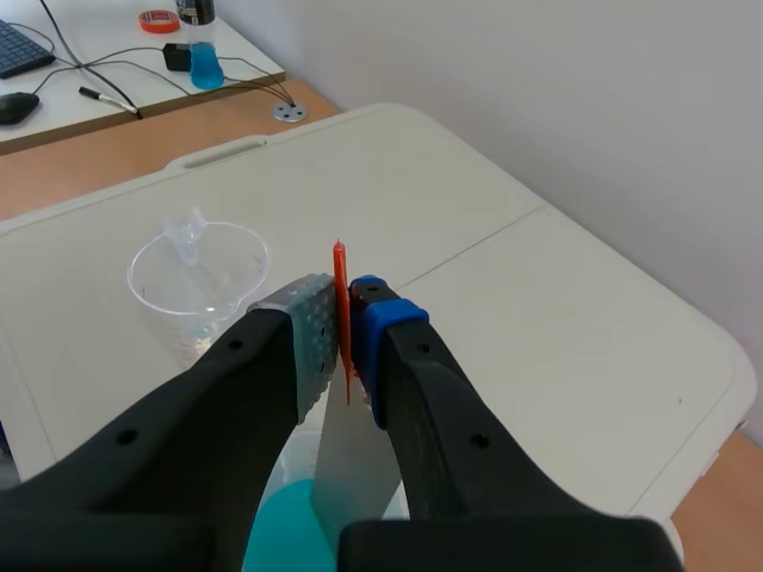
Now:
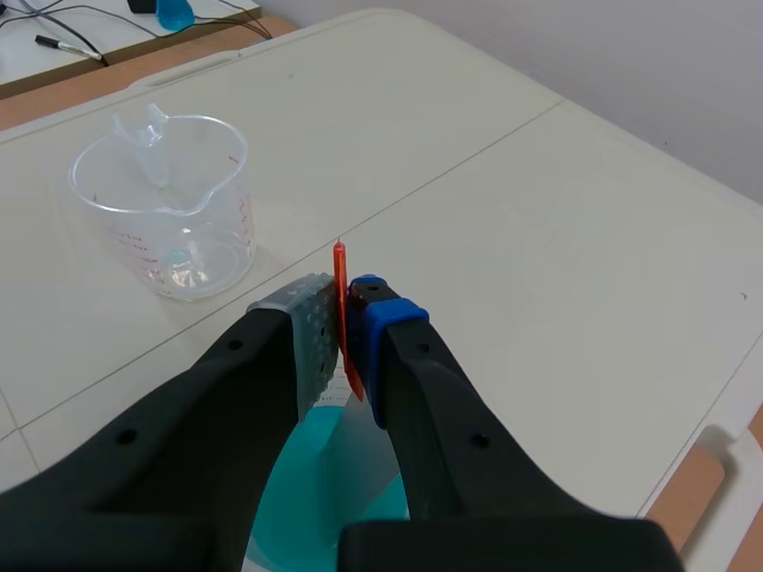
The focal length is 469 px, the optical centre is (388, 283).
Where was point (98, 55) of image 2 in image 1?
[134, 109]
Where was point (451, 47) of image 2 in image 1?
[451, 146]
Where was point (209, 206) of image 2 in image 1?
[237, 310]
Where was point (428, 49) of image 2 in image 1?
[431, 147]
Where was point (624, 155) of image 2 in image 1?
[592, 260]
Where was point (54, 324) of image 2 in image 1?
[93, 385]
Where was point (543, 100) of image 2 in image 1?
[527, 203]
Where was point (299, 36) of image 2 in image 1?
[319, 127]
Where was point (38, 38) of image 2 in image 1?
[82, 89]
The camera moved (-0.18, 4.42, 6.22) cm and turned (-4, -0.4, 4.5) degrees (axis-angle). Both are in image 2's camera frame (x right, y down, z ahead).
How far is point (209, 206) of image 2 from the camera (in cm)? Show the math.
Same point in image 1: (237, 310)
Lens distortion: small
With the camera's turn undone = (237, 310) rotated by (4, 0.4, -4.5) degrees = (242, 289)
Parallax in y = 289 - 206 = 83 px
Pixels from centre = 289 - 283 = 6 px
Depth = (focal length * move down - pixels from centre * move ahead) / parallax = (469 * 4.42 - 6 * 6.22) / 83 = (2072.98 - 37.32) / 83 = 2035.66 / 83 = 24.5 cm
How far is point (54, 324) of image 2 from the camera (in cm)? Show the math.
Same point in image 1: (93, 385)
Lens distortion: small
With the camera's turn undone = (93, 385) rotated by (4, 0.4, -4.5) degrees = (109, 373)
Parallax in x = 109 - 54 = 55 px
Pixels from centre = 109 - 388 = -279 px
Depth = (focal length * move right - pixels from centre * move ahead) / parallax = (469 * (-0.18) - (-279) * 6.22) / 55 = (-84.42 - (-1735.38)) / 55 = 1650.96 / 55 = 30.0 cm
